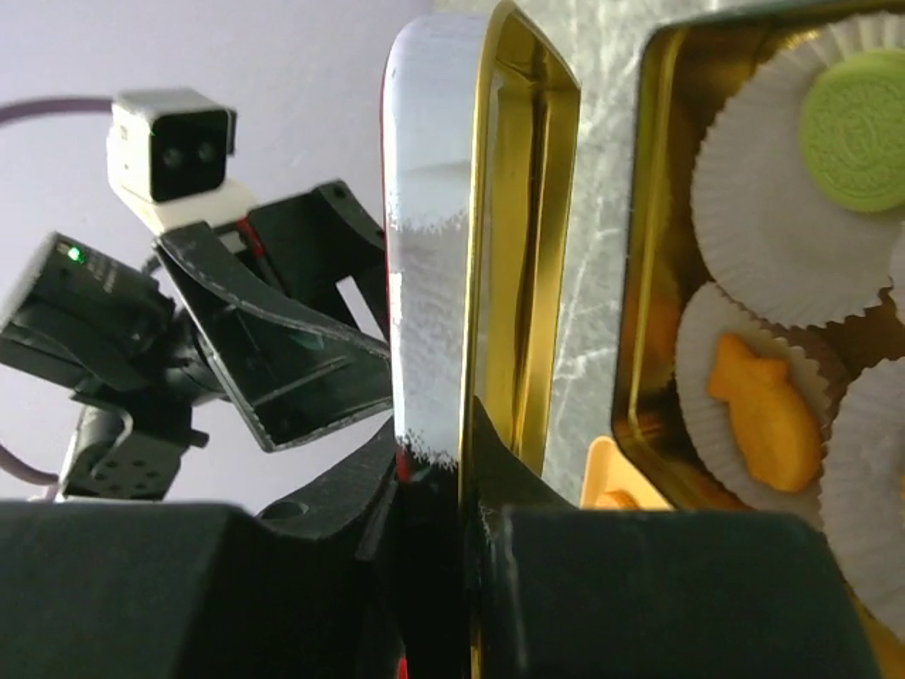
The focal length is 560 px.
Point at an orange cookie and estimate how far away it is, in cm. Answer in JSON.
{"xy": [774, 425], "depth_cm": 20.2}
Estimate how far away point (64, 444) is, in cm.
71.9
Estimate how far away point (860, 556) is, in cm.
17.2
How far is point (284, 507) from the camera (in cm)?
7.6
